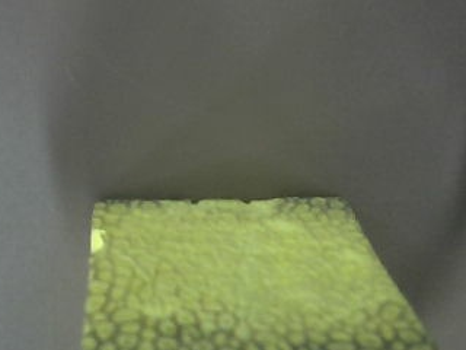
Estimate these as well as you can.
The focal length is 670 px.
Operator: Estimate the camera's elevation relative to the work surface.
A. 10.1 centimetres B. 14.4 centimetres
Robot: B
